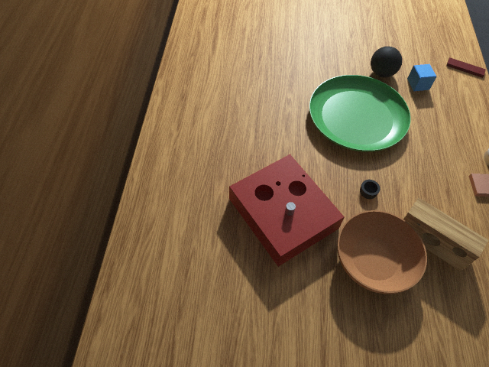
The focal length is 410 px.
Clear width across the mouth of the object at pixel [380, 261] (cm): 13.7
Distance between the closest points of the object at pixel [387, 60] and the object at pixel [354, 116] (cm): 1.8
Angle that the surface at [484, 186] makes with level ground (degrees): 0
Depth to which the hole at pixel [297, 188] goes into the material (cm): 1.7
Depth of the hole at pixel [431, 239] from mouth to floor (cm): 1.4
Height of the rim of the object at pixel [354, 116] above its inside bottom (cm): 2.0
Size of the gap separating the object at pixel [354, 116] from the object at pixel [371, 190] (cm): 6.3
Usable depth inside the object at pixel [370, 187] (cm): 1.3
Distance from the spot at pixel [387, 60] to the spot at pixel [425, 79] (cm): 9.2
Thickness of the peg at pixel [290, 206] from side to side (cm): 1.5
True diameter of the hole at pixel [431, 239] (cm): 3.0
